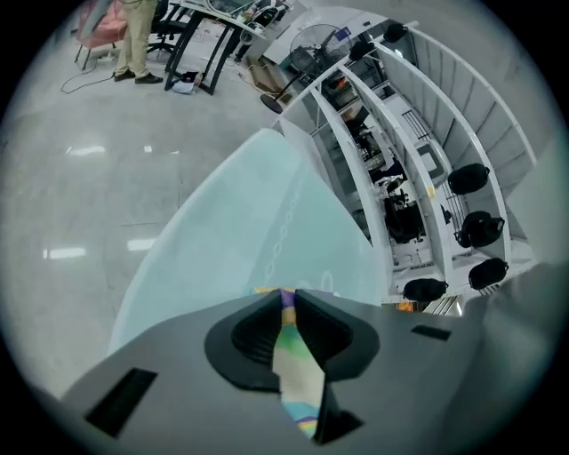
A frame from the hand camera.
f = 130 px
The depth at point (x=274, y=263) is 15 cm.
In camera coordinates, point (x=200, y=160) has a depth of 76 cm.
Relative to the camera, point (x=226, y=183) sits at a depth of 14 cm.
By my estimate, point (x=280, y=184) is 20 cm from the camera.
Along the viewing axis, point (x=214, y=120) lies beyond point (x=318, y=206) by 65 cm.
The photo places point (x=349, y=276) at a depth of 27 cm.
